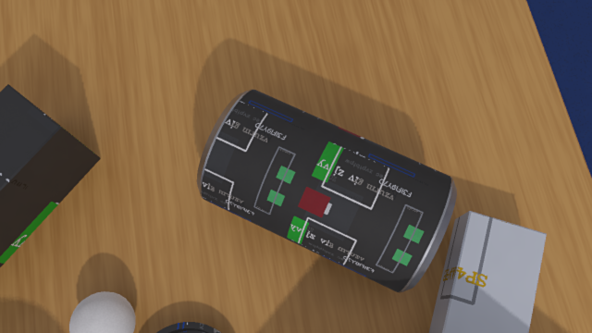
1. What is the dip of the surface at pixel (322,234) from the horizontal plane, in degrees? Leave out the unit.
53
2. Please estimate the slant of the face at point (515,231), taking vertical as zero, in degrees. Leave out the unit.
89
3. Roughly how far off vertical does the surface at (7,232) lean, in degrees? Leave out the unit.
0
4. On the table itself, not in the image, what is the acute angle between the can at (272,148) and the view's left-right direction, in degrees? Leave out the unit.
26
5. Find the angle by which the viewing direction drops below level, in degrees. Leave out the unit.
74
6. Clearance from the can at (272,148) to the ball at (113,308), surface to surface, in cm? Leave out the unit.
6.7
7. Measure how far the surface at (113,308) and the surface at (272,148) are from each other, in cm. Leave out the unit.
11.7
